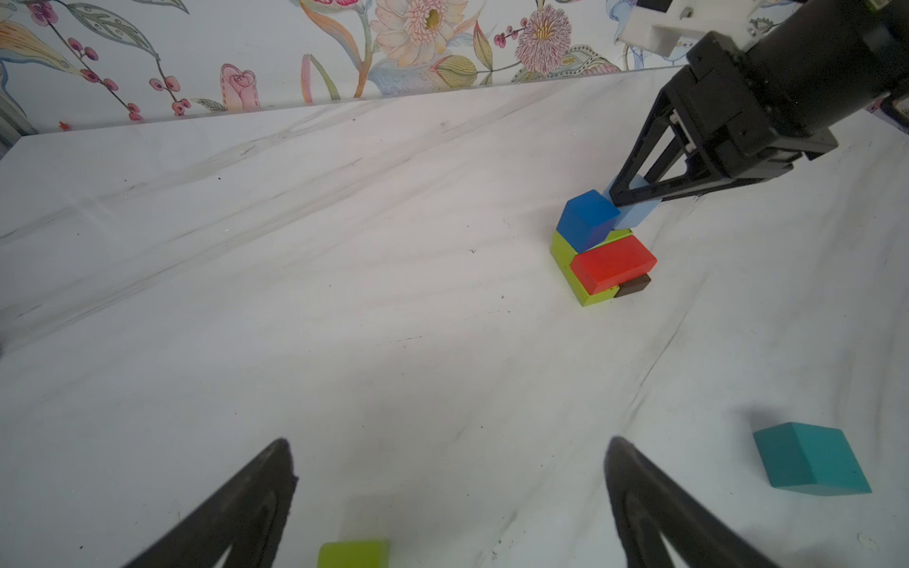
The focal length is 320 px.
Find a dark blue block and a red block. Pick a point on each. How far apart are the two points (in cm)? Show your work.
Dark blue block: at (588, 216), depth ≈ 24.2 cm
Red block: at (604, 267), depth ≈ 25.4 cm
Difference in the image plane ≈ 4.0 cm
Depth difference = 25.4 − 24.2 = 1.2 cm
Straight-line distance = √(difference in the image plane² + depth difference²) = √(4.0² + 1.2²) = 4.2 cm
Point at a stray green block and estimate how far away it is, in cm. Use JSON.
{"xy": [809, 460], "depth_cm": 18.1}
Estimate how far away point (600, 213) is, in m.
0.244
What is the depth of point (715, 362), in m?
0.243
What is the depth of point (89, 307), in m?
0.260
